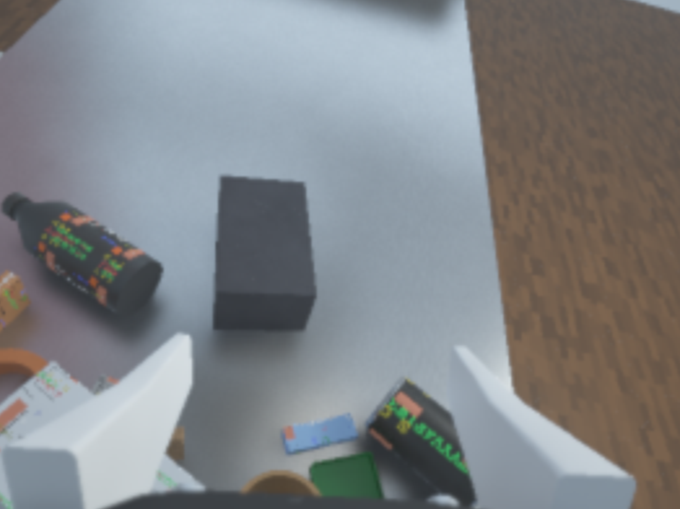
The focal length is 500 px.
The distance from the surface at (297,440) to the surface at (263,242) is 20.7 cm.
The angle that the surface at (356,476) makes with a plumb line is 88 deg.
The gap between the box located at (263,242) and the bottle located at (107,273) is 5.6 cm.
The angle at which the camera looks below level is 49 deg.
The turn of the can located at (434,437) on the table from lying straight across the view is 38 deg.
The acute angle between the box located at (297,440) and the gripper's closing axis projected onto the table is 19 deg.
